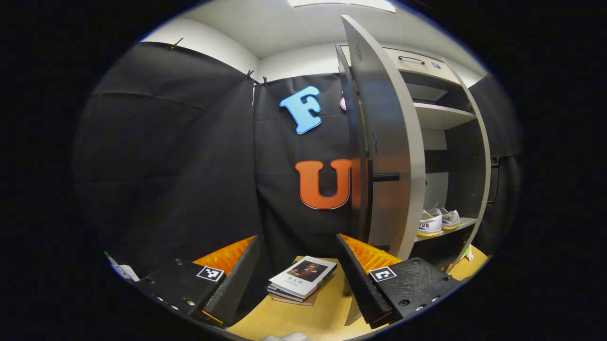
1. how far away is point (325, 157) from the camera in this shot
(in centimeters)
95.6 centimeters
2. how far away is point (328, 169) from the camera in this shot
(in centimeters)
95.4 centimeters
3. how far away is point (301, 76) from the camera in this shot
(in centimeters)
95.6 centimeters
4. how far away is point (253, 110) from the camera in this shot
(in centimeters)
100.4 centimeters
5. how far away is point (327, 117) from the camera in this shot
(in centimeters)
94.0 centimeters
